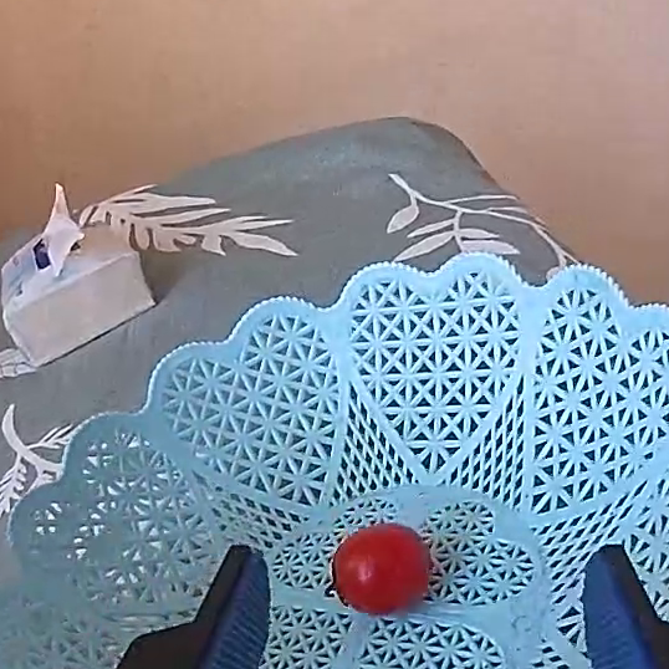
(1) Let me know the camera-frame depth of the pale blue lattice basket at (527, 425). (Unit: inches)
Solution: 9.6 inches
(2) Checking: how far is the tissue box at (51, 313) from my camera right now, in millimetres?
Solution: 434 millimetres
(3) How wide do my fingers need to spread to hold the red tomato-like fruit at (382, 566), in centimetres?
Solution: 2.7 centimetres
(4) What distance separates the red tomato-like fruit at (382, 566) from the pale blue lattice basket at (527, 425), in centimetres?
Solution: 6.9 centimetres
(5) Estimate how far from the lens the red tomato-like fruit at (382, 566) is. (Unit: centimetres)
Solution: 20.6 centimetres
